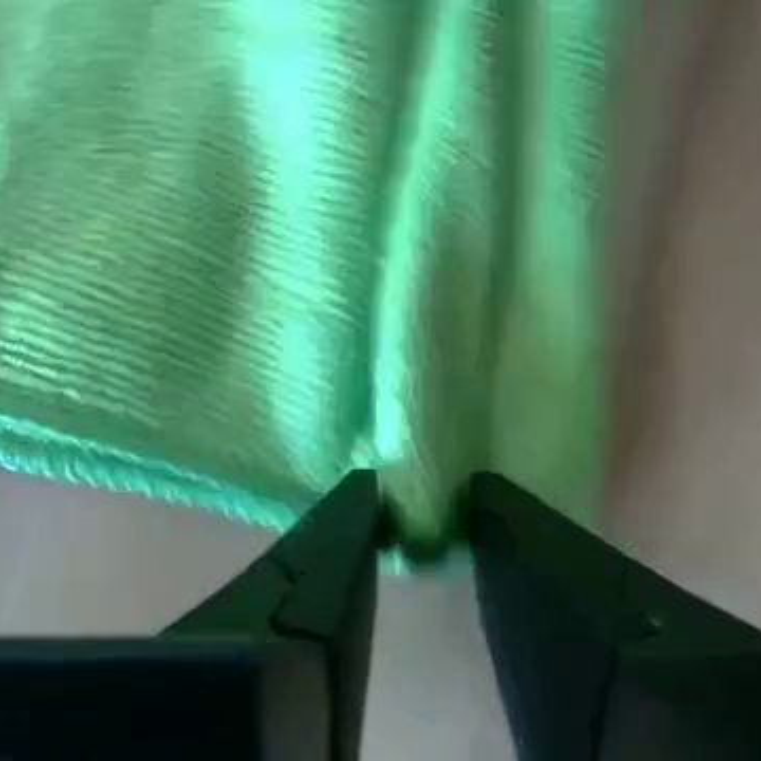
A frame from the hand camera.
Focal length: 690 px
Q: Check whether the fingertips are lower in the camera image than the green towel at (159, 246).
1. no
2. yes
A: 2
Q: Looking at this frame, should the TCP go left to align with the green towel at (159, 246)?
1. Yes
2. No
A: 1
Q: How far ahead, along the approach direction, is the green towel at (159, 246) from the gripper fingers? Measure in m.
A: 0.018 metres
